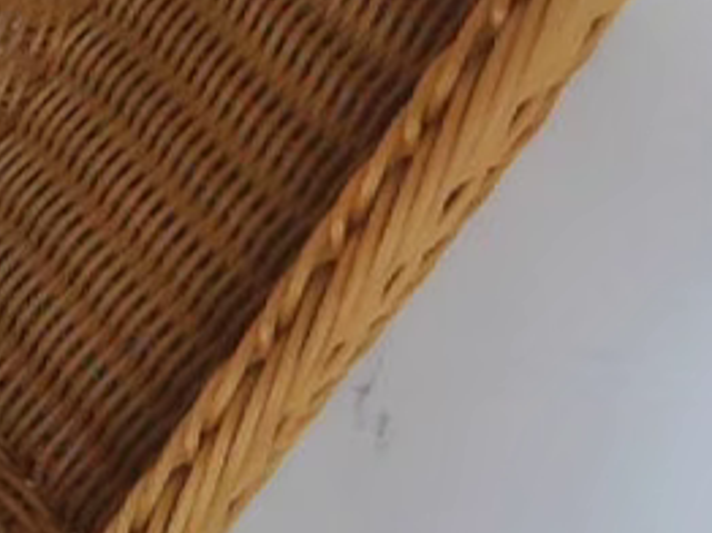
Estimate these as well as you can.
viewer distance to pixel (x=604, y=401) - 12 in
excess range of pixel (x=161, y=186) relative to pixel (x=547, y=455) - 2 in
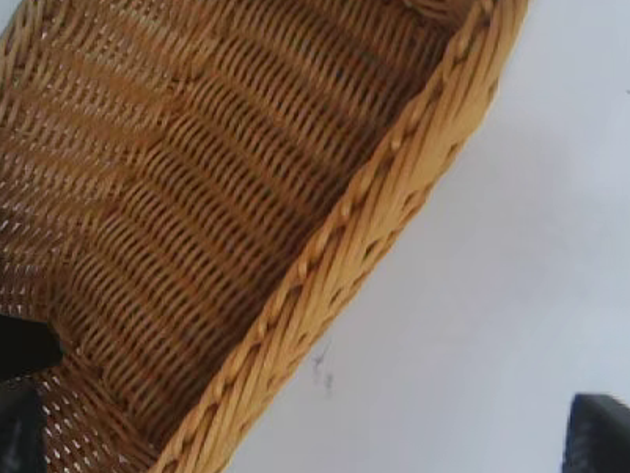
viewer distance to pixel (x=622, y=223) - 11 in
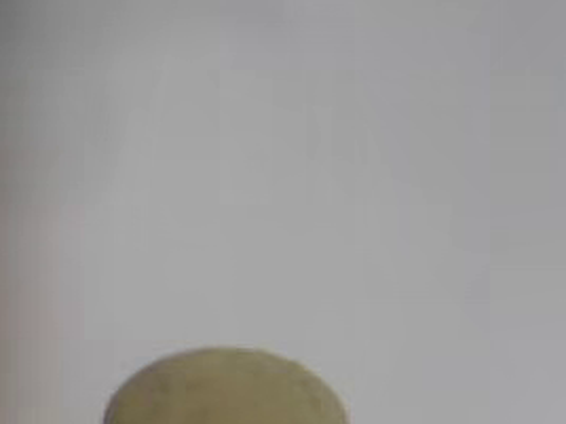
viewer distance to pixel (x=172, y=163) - 11 in
